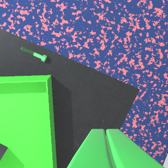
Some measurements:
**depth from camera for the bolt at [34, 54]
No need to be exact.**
14 inches.

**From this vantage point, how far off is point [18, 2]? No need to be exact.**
13 inches.

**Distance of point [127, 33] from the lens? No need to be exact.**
14 inches.

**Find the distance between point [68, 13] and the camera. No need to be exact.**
13 inches.

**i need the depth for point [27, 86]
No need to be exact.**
14 inches.

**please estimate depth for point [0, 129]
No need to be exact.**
15 inches.

